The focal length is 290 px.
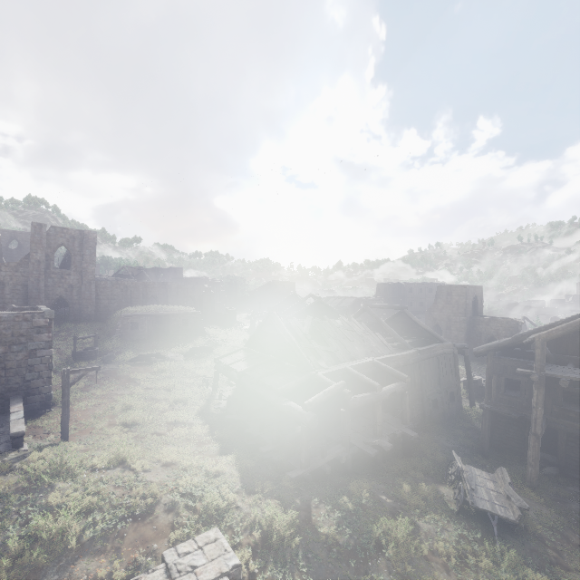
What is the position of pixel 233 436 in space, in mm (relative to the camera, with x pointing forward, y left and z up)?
(15930, 3111, -8040)

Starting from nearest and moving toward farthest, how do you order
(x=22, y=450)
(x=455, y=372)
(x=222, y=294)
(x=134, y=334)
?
(x=22, y=450)
(x=455, y=372)
(x=134, y=334)
(x=222, y=294)

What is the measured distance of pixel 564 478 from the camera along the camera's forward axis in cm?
1520

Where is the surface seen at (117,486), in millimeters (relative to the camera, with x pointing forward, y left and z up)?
(10320, 6144, -6982)

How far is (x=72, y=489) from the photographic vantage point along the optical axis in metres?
9.75

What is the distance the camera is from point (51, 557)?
791 cm

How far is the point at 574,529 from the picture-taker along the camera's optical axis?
11.6 meters

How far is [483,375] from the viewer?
34.3 metres

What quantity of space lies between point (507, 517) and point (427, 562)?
12.6 ft

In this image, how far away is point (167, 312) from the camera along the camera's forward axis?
109 ft

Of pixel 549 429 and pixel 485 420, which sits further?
pixel 549 429

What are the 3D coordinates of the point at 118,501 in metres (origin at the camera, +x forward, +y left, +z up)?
(9.63, 5.70, -7.03)

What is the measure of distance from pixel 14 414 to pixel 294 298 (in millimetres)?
38107

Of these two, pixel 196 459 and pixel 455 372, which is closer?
pixel 196 459

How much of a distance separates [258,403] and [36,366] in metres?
12.9

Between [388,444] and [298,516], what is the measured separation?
606 cm

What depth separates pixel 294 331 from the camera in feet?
62.6

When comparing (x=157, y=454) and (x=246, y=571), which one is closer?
(x=246, y=571)

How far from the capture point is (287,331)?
60.5 ft

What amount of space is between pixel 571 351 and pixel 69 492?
26.2 meters

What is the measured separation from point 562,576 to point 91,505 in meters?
15.5

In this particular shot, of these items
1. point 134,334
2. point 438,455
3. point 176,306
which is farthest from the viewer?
point 176,306

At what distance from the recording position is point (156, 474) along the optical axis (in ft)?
37.5
